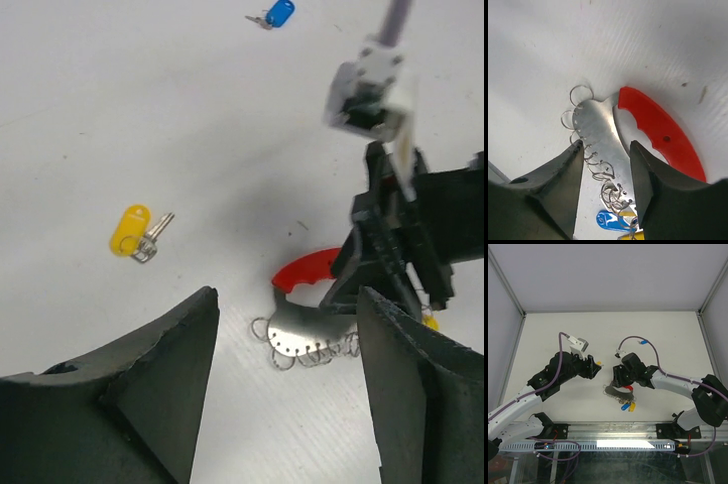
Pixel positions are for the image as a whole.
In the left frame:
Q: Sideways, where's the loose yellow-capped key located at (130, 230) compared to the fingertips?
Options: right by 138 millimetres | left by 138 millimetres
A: left by 138 millimetres
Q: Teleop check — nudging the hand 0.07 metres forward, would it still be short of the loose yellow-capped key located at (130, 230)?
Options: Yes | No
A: Yes
